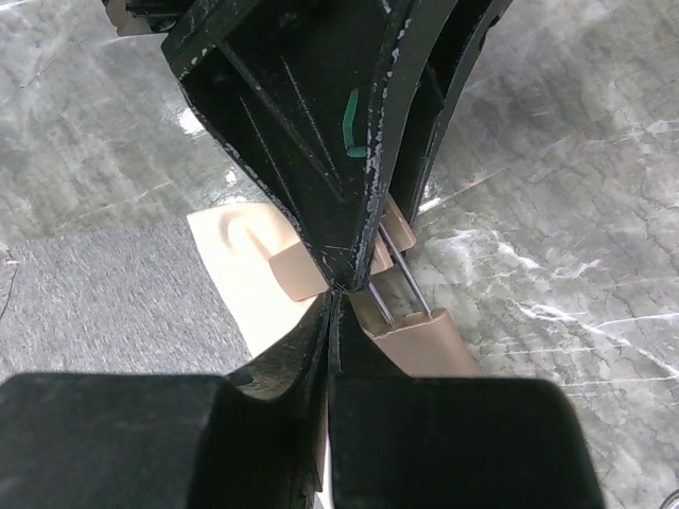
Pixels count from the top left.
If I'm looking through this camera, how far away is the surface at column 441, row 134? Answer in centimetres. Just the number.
12.5
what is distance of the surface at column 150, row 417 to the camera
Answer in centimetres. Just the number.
3.2
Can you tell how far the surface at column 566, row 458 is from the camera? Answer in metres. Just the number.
0.030
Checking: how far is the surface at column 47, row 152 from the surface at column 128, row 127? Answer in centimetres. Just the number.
4.4
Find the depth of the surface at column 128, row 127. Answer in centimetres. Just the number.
19.6
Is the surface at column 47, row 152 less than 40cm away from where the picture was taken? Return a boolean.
true
